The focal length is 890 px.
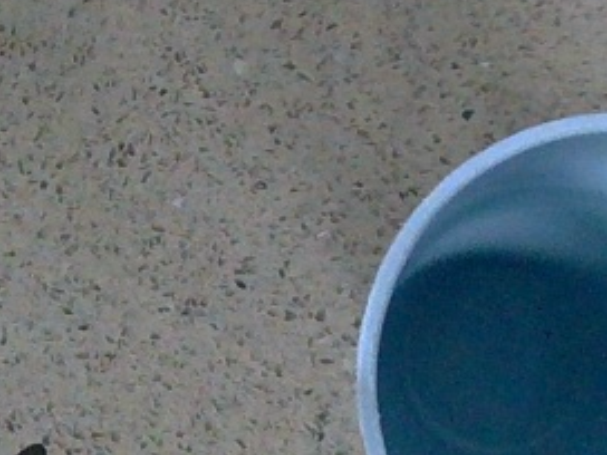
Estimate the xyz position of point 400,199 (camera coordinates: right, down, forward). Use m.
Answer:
(0.026, -0.007, 0.234)

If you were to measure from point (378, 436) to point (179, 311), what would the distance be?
0.118 meters

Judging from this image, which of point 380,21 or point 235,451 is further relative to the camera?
point 380,21

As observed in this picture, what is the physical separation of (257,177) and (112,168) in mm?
38

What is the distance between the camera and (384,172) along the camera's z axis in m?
0.235

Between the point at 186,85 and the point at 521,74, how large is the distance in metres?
0.089

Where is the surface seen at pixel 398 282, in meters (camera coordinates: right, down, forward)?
(0.014, 0.008, 0.129)

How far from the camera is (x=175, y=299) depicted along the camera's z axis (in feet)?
0.755

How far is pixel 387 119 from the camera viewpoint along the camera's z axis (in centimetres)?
23.8

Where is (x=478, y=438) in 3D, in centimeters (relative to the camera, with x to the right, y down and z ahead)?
(4.4, 5.3, 22.0)

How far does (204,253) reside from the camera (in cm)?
23.2

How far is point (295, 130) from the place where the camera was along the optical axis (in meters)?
0.238

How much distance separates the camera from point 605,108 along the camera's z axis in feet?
0.780

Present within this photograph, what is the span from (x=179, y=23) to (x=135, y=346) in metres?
0.087

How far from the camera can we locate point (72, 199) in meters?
0.235

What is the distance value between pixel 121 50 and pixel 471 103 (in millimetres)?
94

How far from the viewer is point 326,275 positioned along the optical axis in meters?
0.231

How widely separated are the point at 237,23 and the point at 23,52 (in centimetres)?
5.7

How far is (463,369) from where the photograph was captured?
22.4 centimetres
